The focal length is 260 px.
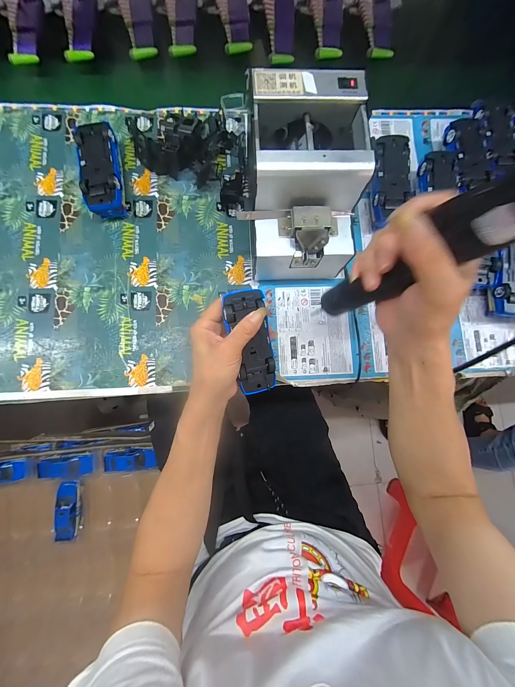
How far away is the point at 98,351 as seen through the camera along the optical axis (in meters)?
0.36

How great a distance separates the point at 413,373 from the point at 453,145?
1.288 feet

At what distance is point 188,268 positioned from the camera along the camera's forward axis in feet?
1.27

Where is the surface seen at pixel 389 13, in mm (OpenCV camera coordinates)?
(230, -576, 449)

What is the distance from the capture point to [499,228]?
5.81 inches

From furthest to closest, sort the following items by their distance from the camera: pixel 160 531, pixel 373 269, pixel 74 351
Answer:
pixel 74 351 > pixel 160 531 > pixel 373 269

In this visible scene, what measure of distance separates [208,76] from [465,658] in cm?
80.8

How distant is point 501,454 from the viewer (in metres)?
0.75

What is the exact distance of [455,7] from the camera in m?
0.60

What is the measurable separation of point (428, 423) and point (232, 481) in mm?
359

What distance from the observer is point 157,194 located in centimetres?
40.0

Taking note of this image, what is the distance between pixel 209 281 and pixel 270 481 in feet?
1.23

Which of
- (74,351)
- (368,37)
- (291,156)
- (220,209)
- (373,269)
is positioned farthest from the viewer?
(368,37)

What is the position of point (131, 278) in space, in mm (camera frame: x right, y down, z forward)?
(-185, -96, 379)

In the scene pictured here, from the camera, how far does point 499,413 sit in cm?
119.0

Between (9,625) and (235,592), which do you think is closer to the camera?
(235,592)

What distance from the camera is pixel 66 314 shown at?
36.9 centimetres

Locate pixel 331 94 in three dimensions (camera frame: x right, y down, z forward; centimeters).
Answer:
(7.7, -25.9, 26.8)

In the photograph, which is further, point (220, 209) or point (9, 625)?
point (9, 625)

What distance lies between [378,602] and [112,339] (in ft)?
1.56

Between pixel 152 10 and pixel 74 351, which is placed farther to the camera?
pixel 152 10

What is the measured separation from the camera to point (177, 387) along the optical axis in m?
0.36

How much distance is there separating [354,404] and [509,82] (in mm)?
890
